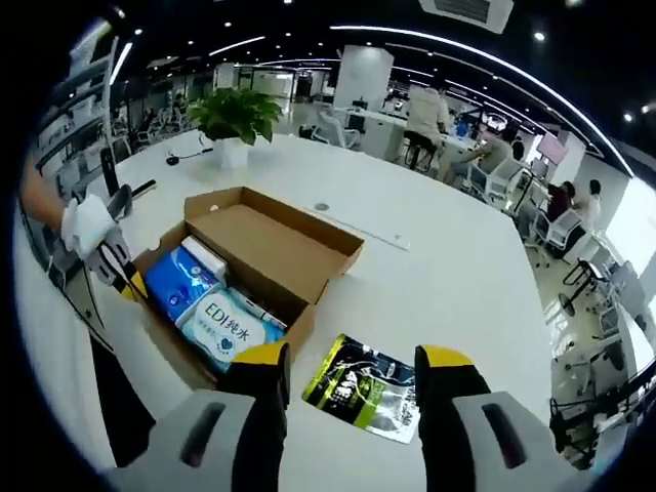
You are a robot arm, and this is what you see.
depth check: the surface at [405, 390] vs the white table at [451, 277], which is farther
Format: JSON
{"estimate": "white table at [451, 277]"}
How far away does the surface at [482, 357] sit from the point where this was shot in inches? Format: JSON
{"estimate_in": 12.1}
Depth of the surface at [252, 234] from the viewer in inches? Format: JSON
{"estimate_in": 13.8}
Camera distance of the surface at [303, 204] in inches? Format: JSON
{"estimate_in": 22.6}
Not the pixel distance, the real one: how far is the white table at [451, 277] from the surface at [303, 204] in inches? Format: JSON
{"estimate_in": 16.6}
